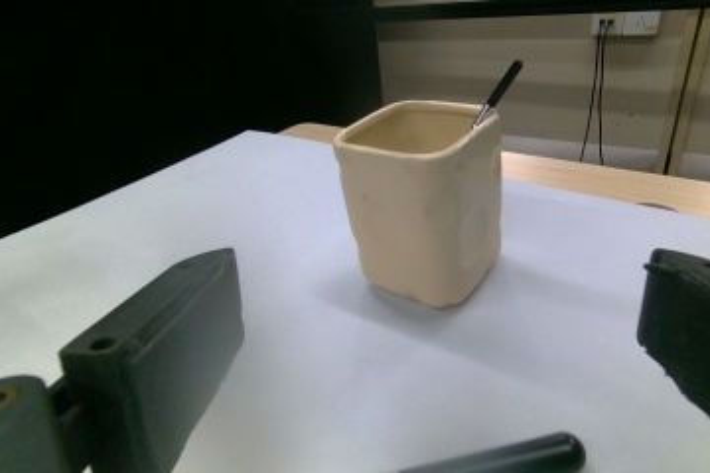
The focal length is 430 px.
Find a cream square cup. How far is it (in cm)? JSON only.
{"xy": [419, 162], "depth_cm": 21.3}
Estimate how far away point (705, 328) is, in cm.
7.1
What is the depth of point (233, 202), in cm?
44.9
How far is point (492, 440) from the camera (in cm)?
19.9
